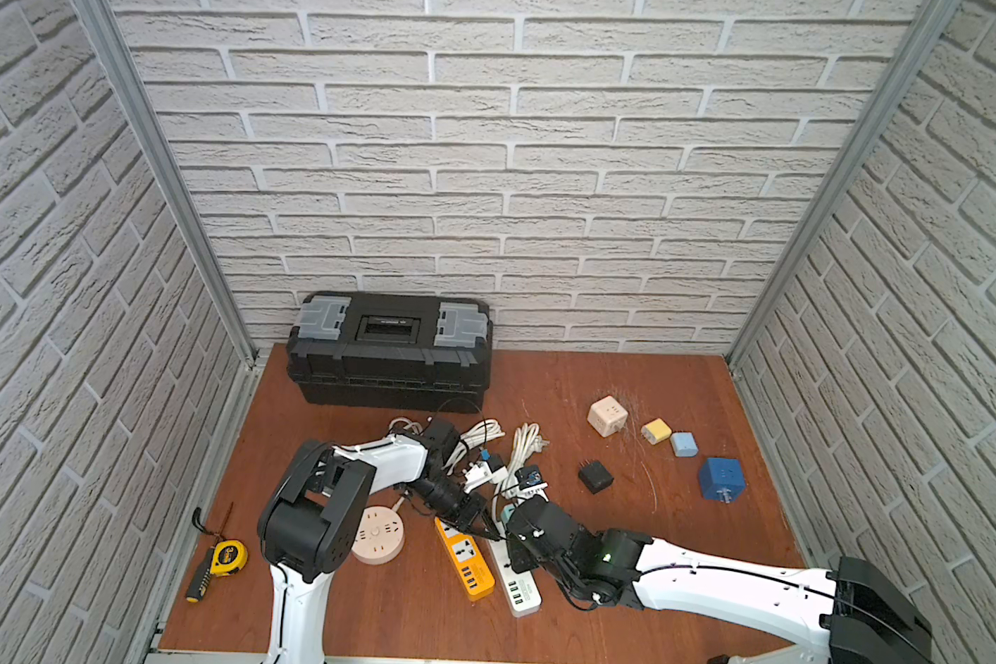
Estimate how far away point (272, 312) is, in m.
1.182
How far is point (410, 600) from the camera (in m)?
0.871
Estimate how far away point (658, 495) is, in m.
0.997
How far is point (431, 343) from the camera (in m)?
1.010
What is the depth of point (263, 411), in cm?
112.8
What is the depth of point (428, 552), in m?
0.921
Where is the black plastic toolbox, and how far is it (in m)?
(384, 352), 1.000 m
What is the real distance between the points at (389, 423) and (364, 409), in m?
0.064
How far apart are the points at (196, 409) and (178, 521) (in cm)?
22.4
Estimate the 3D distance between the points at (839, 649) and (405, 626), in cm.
61.1
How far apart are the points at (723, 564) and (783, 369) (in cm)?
74.7
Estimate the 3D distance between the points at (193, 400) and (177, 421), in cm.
6.9
